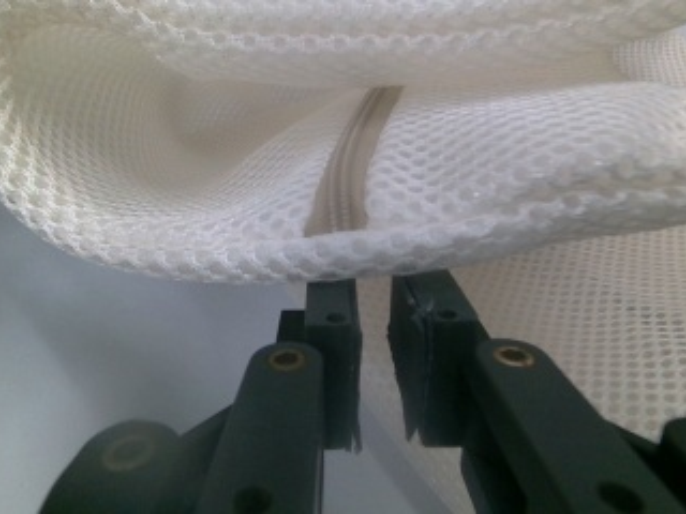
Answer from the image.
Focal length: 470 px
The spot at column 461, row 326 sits 8 cm from the camera.
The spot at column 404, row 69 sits 16 cm from the camera.
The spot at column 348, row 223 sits 11 cm from the camera.
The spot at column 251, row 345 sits 18 cm from the camera.
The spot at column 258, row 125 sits 19 cm from the camera.
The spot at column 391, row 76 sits 16 cm from the camera.
